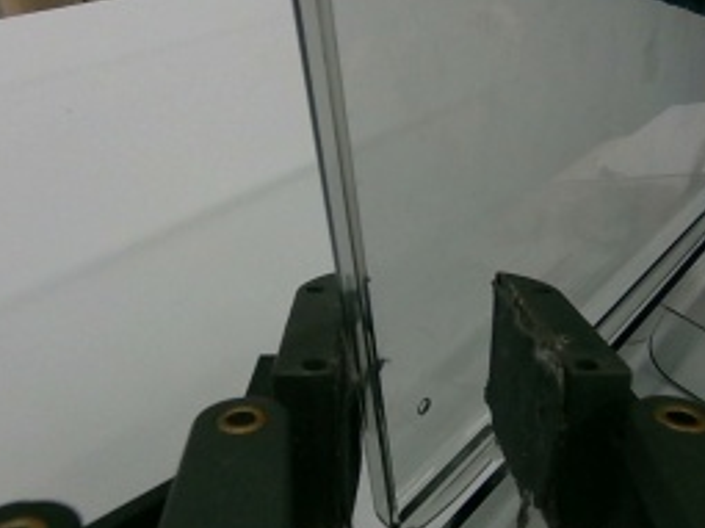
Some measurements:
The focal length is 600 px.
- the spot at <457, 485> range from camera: 96 mm
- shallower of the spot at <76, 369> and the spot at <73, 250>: the spot at <76, 369>
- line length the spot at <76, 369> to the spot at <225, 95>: 180 mm
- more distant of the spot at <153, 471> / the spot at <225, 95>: the spot at <225, 95>
